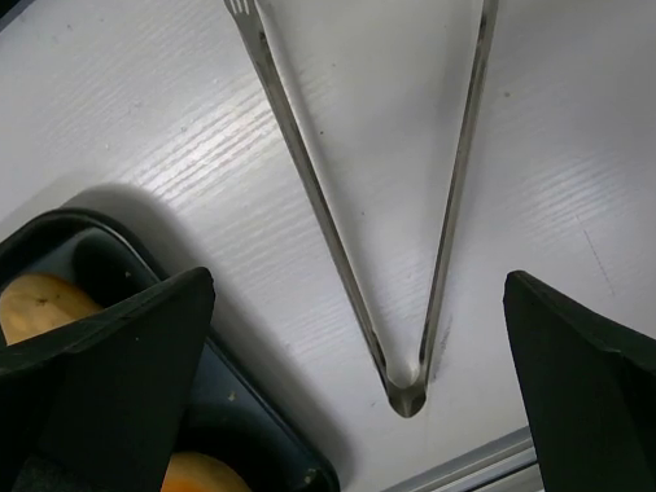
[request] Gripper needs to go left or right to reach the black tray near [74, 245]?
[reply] left
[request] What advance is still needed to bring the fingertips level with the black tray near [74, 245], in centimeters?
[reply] roughly 7.8 centimetres
